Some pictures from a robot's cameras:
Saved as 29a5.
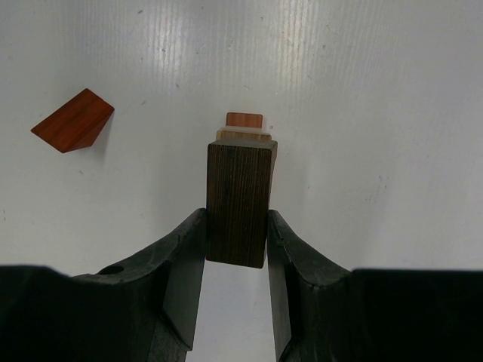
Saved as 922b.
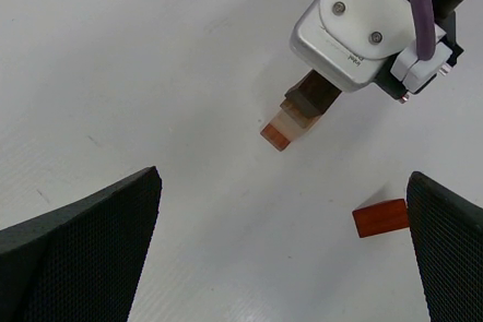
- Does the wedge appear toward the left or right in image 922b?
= right
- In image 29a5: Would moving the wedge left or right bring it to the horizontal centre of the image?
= right
